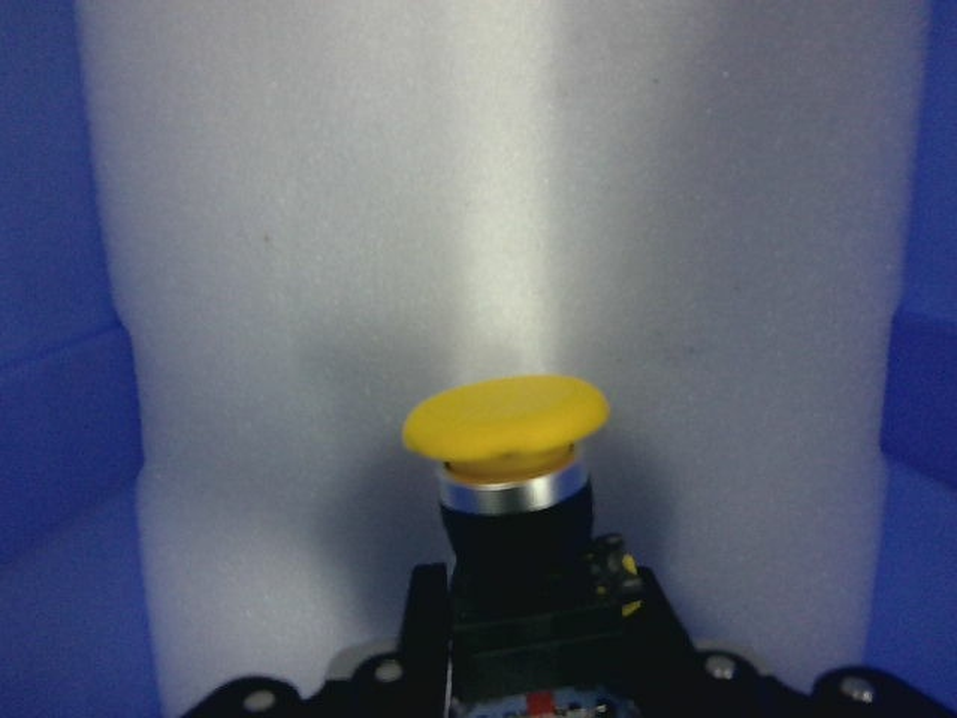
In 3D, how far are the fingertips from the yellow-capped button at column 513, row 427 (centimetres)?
5
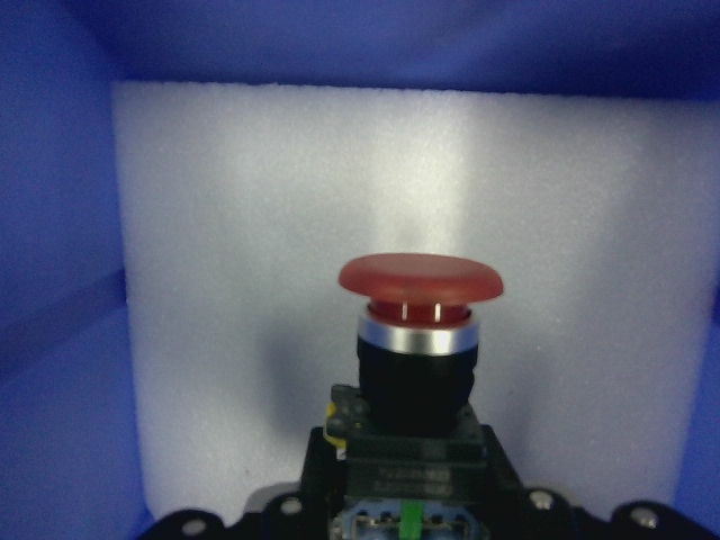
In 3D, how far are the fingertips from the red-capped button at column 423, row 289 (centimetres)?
7
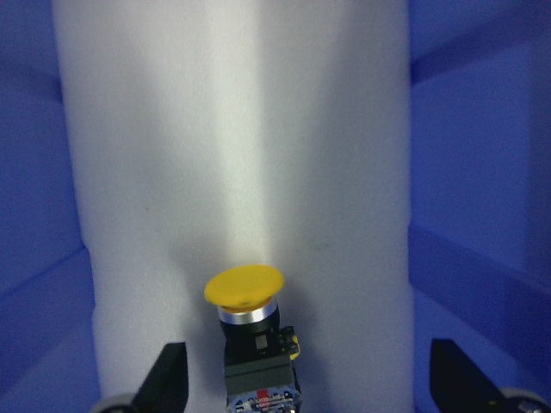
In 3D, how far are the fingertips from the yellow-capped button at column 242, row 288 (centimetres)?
5
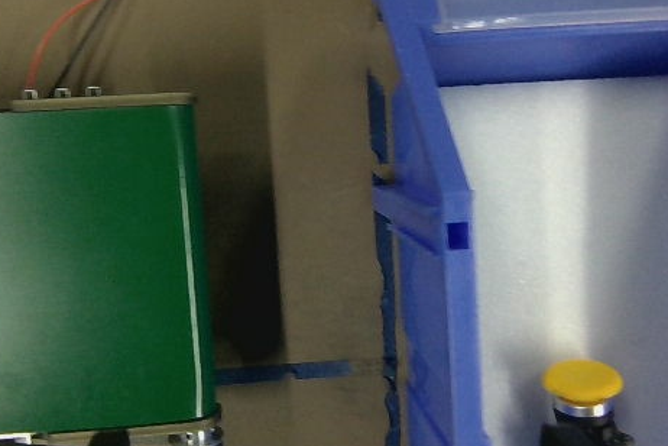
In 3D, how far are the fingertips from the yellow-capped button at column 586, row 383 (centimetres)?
24
